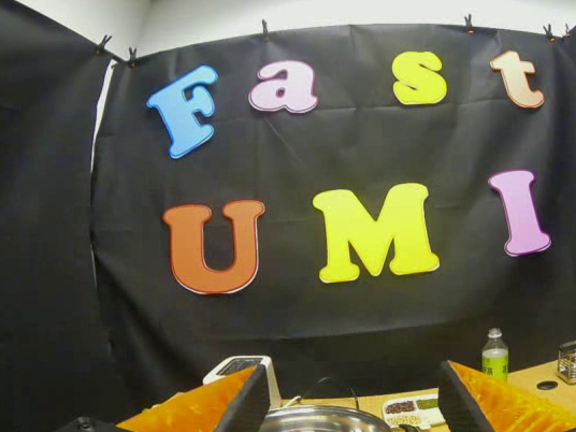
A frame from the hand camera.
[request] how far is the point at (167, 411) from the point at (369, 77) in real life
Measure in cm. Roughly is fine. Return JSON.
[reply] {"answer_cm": 110}
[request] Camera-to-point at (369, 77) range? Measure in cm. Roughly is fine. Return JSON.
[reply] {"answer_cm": 99}
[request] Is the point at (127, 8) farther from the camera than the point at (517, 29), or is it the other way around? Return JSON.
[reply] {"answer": "point at (127, 8)"}
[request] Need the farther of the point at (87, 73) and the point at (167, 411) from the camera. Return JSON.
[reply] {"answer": "point at (87, 73)"}
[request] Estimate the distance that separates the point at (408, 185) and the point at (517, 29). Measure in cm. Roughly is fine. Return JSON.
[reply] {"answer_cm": 98}
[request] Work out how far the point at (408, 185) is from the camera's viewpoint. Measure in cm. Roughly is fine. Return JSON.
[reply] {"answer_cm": 91}
